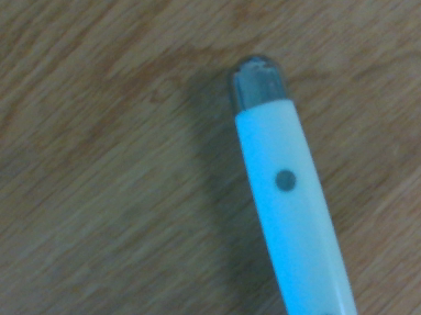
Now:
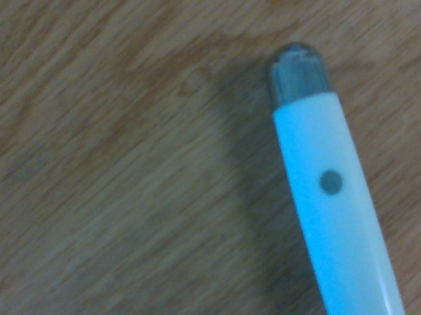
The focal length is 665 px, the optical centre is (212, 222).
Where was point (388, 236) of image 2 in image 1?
[342, 230]
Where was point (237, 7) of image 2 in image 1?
[206, 21]
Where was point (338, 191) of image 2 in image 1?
[292, 189]
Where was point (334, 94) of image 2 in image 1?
[290, 101]
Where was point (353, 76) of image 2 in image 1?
[311, 84]
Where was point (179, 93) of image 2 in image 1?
[152, 100]
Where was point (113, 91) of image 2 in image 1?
[92, 98]
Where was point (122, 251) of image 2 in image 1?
[98, 244]
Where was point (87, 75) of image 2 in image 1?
[68, 83]
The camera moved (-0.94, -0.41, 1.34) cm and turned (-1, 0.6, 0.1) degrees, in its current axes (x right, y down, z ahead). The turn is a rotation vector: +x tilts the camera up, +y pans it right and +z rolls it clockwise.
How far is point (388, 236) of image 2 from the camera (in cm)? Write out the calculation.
In image 1: (342, 230)
Lens distortion: small
Corrected for the turn = (342, 230) rotated by (1, -0.6, -0.1) degrees = (335, 218)
Disparity in x = 335 - 388 = -53 px
Pixels from centre = 335 - 212 = 123 px
Depth = (focal length × move right - pixels from centre × move ahead) / disparity = (665 × (-0.94) - 123 × 1.34) / (-53) = (-625.1 - 164.82) / (-53) = -789.92 / (-53) = 14.9 cm
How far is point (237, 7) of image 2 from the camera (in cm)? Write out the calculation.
In image 1: (206, 21)
Lens distortion: small
Corrected for the turn = (206, 21) rotated by (1, -0.6, -0.1) degrees = (199, 8)
Disparity in x = 199 - 237 = -38 px
Pixels from centre = 199 - 212 = -13 px
Depth = (focal length × move right - pixels from centre × move ahead) / disparity = (665 × (-0.94) - (-13) × 1.34) / (-38) = (-625.1 - (-17.42)) / (-38) = -607.68 / (-38) = 16.0 cm
